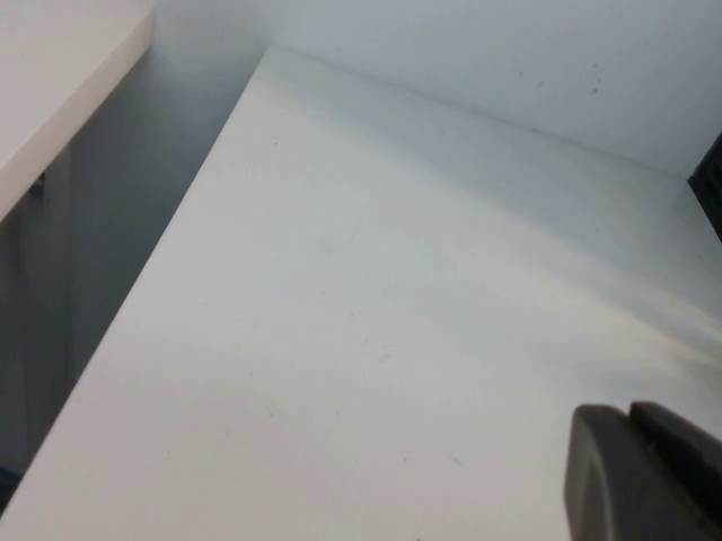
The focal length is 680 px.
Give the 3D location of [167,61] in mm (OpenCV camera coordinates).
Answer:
(-159, -185, 579)

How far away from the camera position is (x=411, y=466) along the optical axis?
0.963ft

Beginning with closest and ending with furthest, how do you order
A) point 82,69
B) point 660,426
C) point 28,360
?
1. point 660,426
2. point 82,69
3. point 28,360

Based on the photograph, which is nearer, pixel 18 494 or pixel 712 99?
pixel 18 494

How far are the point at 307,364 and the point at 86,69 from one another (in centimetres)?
27.3

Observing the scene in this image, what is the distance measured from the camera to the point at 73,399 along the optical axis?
10.54 inches

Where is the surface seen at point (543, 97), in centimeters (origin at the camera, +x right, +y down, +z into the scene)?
(15.8, -15.5, 58.2)

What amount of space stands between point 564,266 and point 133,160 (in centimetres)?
41.1

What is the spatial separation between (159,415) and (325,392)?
0.07m

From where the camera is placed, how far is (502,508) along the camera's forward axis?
292 mm

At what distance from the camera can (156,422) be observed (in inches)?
10.65

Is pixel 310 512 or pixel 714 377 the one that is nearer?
pixel 310 512

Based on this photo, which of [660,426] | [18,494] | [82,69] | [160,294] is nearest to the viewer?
[660,426]

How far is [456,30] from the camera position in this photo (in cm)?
55.0

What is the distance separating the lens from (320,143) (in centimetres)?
47.6

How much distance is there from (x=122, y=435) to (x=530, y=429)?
18.7cm

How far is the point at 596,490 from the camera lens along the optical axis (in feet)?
0.31

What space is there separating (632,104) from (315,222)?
33.2 cm

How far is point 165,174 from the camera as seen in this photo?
654 millimetres

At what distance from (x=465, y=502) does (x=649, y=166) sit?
438mm

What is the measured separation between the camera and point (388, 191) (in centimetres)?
45.5

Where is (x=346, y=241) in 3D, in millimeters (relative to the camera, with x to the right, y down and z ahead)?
(-6, -22, 400)
